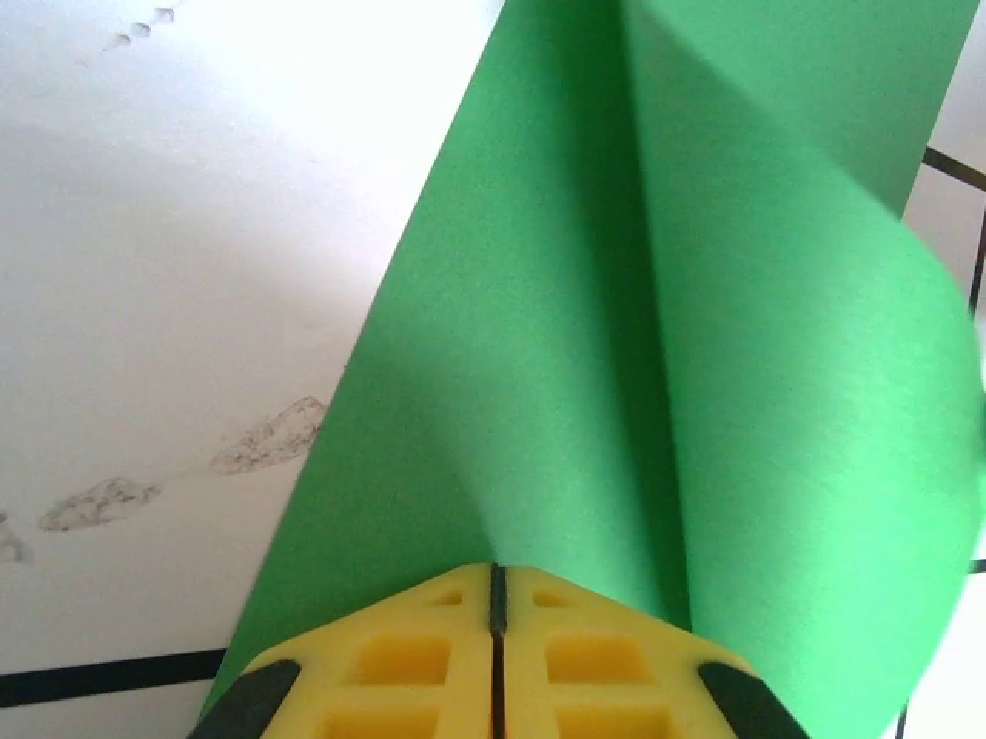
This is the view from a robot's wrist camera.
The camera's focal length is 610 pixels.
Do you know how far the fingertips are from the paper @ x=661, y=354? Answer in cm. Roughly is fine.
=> about 5 cm
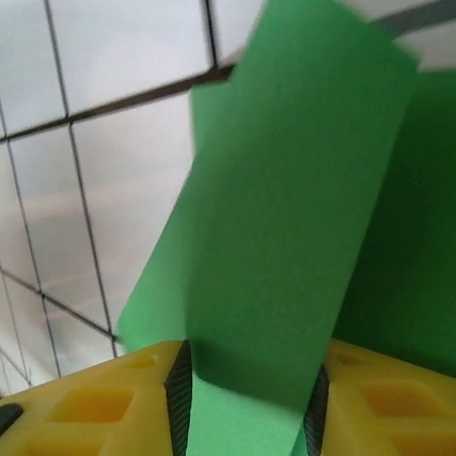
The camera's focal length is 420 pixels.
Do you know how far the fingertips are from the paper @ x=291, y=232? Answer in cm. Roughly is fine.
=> about 4 cm
